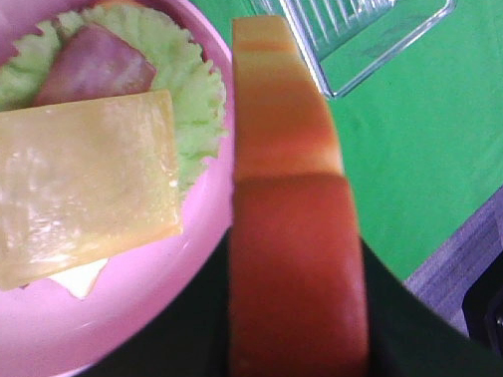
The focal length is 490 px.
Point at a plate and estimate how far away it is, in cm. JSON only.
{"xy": [35, 336], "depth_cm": 25.0}
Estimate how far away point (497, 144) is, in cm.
49.4
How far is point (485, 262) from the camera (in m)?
1.785
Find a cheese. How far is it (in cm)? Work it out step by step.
Location: (82, 173)
Edges: (71, 103), (92, 261)
Span in pixels = sqrt((92 - 71)^2 + (261 - 103)^2) = 159 px
Actual span: about 7.8 cm
Depth = focal length * actual span / span in pixels = 490 * 7.8 / 159 = 24.0 cm
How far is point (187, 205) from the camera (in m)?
0.289
